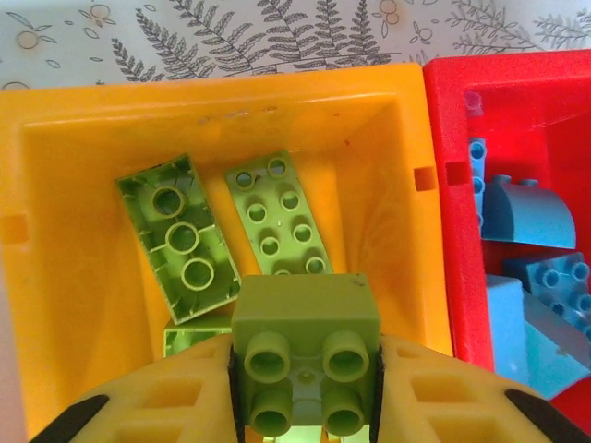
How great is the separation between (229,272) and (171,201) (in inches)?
1.50

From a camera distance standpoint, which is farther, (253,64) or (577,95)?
(253,64)

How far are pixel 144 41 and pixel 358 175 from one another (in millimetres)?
119

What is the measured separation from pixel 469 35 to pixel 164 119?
0.17 metres

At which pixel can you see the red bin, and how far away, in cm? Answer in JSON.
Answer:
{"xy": [465, 235], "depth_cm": 10.6}

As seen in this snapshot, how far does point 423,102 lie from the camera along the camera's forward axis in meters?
0.10

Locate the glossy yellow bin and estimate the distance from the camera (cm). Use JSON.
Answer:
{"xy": [84, 240], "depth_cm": 11.3}

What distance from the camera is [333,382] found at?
8.1 centimetres

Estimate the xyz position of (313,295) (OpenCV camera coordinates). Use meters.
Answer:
(0.003, 0.017, 0.084)

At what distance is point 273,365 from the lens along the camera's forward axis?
7.8 cm

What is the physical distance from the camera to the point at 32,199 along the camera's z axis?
91 mm

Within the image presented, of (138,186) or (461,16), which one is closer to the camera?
(138,186)

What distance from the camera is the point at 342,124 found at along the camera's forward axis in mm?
125

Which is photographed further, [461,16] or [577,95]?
[461,16]

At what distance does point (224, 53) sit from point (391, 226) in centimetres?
11.9

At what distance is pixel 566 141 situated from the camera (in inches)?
7.22

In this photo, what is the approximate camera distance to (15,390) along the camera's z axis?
158 millimetres

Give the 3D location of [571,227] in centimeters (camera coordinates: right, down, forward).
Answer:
(12.6, 0.3, 16.5)

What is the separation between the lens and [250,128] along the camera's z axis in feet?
0.38
